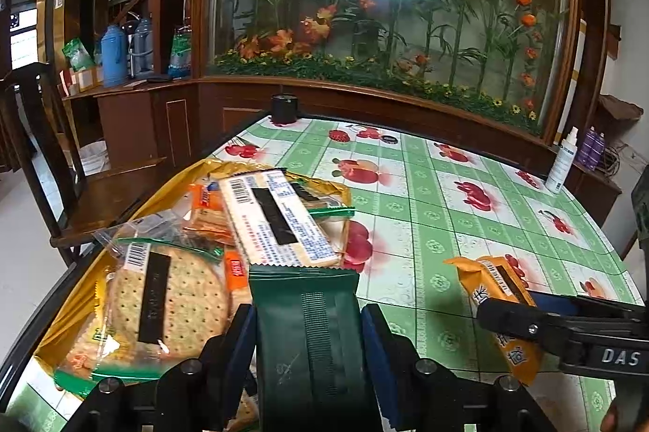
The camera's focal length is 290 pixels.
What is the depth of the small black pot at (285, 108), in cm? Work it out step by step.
True size ≈ 6.2 cm
Edges: (269, 111), (298, 107)
Apparent size = √((298 − 269)² + (111 − 107)²) = 29 px
Depth = focal length × true size ÷ apparent size = 290 × 6.2 ÷ 29 = 62.0 cm
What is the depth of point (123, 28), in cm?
105.2
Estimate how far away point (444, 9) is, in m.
0.884
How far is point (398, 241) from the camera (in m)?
0.313
